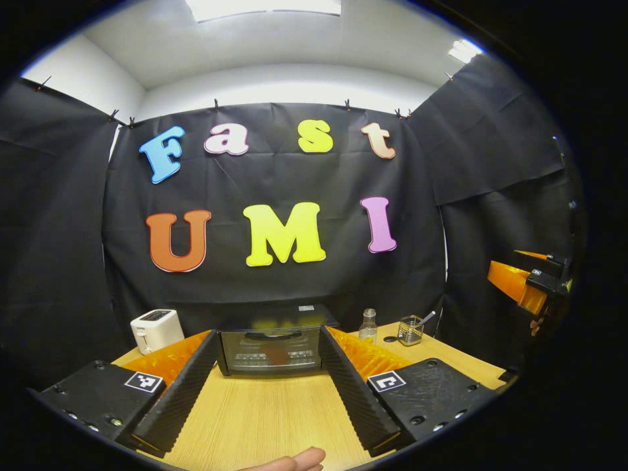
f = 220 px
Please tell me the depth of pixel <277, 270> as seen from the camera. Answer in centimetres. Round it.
83 cm
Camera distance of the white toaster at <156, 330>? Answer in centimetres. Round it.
45 cm
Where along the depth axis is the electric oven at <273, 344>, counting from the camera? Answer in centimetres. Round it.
45 cm
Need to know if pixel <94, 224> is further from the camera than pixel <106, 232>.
no
